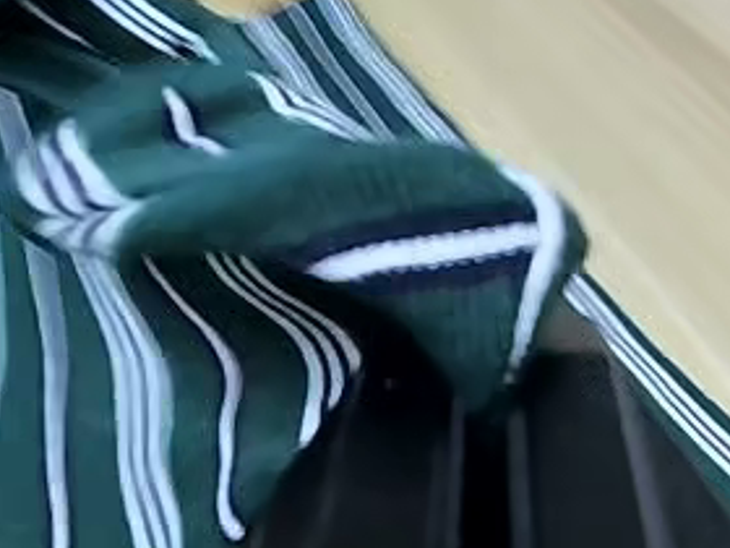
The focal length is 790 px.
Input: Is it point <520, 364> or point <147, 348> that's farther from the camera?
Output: Point <147, 348>.
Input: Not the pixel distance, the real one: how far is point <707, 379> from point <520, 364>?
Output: 6.7 inches.
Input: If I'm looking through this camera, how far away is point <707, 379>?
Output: 8.4 inches.
